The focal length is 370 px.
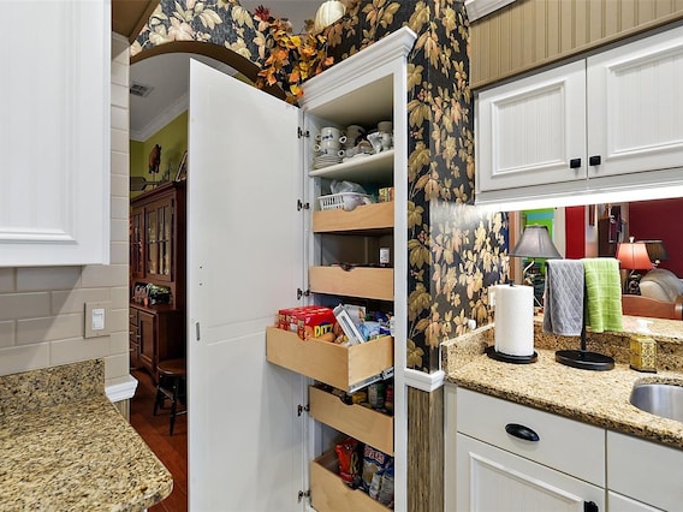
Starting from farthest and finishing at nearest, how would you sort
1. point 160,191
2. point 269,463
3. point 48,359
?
point 160,191 → point 269,463 → point 48,359

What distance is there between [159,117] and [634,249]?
4.28m

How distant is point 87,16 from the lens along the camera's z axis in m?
0.87

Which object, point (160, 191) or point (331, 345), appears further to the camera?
point (160, 191)

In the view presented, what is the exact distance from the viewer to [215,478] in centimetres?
148

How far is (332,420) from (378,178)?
1.30 m

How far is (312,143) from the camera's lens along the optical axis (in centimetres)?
190

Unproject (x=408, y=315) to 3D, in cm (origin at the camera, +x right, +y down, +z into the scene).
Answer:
(27, 24, 146)

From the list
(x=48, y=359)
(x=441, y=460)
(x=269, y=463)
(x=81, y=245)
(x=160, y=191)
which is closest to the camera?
(x=81, y=245)

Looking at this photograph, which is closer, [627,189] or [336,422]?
[627,189]

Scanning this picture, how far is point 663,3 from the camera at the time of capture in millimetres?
1176

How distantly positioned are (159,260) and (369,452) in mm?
2800

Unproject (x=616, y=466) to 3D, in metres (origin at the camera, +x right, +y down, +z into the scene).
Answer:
(0.77, 0.59, 1.02)

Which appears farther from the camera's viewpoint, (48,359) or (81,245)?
(48,359)

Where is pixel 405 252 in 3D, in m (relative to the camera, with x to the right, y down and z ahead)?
(0.26, -0.01, 1.46)

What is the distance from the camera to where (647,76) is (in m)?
1.24

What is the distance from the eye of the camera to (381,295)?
156 centimetres

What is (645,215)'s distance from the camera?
155cm

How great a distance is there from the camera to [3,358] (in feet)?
3.53

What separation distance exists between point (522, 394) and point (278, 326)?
3.41ft

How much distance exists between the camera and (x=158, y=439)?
2.72m

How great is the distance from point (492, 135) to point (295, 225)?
0.99 metres

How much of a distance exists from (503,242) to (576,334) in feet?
1.90
